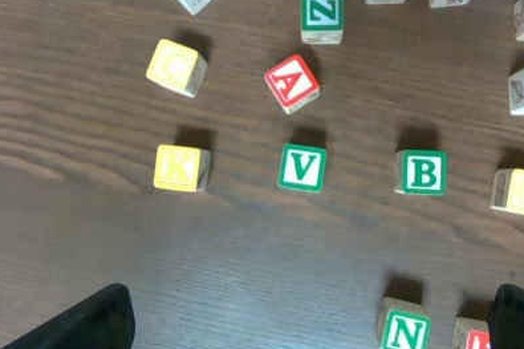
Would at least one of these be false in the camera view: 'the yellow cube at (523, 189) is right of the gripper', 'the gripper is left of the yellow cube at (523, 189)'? No
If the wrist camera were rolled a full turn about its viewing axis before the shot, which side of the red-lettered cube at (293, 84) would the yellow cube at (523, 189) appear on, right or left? Right
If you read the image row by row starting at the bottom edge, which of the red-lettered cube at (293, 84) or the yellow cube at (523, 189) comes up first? The yellow cube
